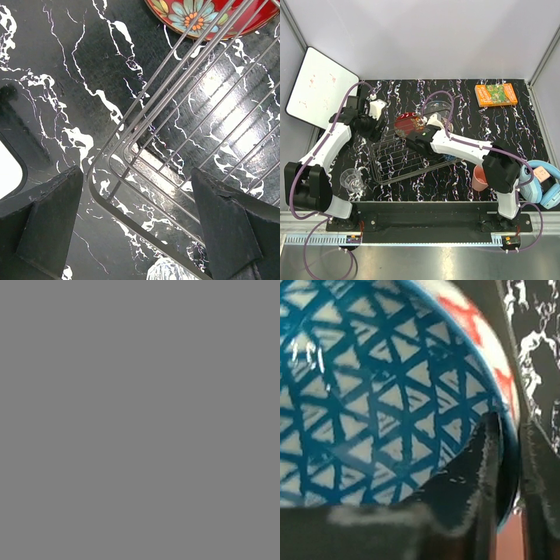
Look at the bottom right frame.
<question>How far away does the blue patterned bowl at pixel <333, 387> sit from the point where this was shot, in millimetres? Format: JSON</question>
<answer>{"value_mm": 192}</answer>
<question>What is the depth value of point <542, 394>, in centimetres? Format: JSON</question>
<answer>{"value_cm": 36.9}</answer>
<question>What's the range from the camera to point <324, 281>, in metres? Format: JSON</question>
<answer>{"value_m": 0.167}</answer>
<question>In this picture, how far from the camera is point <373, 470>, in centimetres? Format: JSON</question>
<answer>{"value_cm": 19.6}</answer>
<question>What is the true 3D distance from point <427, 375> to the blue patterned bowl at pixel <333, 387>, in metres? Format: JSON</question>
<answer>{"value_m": 0.039}</answer>
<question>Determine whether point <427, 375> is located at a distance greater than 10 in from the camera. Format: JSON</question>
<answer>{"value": false}</answer>
